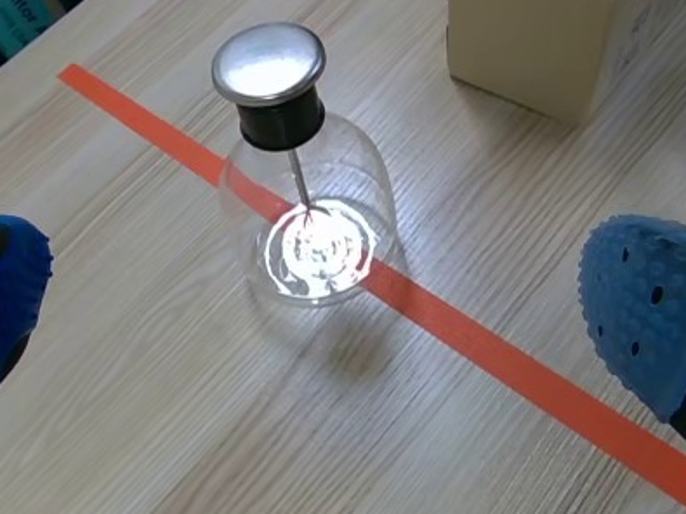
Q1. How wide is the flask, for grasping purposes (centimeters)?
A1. Approx. 8.2 centimetres.

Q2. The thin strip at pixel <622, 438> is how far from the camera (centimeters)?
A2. Approx. 31.5 centimetres.

